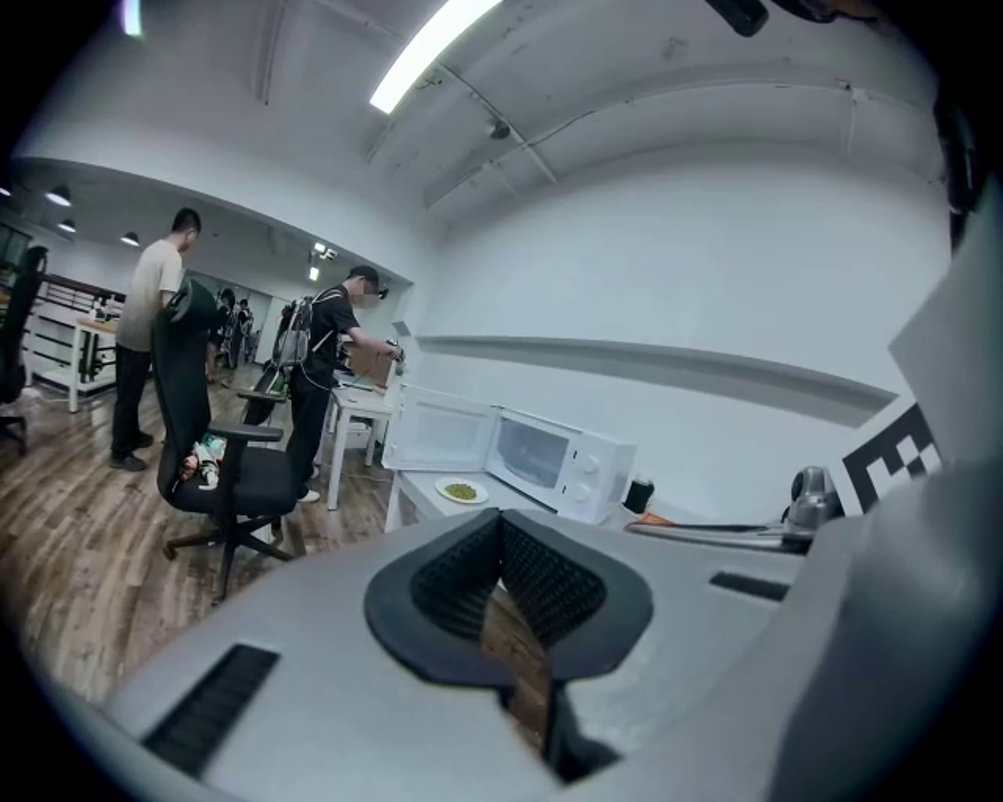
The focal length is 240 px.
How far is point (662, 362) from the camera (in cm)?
115.6
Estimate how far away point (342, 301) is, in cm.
124.4
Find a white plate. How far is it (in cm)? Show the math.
Position in the image: (444, 483)
Edges: (435, 484), (487, 497)
Size in pixels = √((487 - 435)² + (497 - 484)²) = 54 px
Physical size ≈ 15.0 cm
Distance = focal length × physical size / size in pixels = 240 × 15.0 / 54 = 66.7 cm
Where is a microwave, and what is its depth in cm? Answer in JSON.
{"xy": [575, 472], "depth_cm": 59.1}
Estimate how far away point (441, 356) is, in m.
2.554
